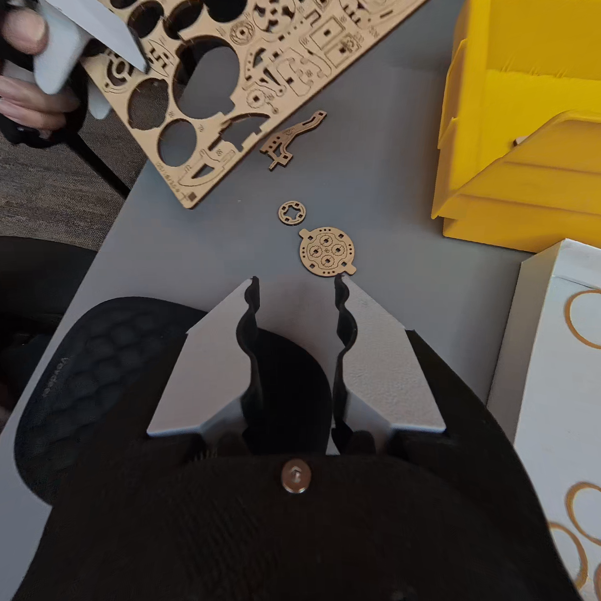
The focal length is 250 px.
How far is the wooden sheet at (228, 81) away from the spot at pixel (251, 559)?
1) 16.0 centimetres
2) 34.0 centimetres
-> 2)
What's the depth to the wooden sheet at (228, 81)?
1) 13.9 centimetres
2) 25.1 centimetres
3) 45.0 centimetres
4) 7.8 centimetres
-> 2)
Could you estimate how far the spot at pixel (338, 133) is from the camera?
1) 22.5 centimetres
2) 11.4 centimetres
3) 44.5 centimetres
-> 1)
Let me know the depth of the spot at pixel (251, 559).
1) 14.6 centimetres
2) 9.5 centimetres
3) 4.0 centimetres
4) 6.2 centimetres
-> 3)
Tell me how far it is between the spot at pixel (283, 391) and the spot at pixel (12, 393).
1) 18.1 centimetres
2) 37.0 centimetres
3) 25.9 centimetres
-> 2)
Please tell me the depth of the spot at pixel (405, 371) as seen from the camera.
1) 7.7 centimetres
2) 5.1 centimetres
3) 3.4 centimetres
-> 1)
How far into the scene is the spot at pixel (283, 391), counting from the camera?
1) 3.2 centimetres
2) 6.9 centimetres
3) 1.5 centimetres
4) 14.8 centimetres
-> 4)
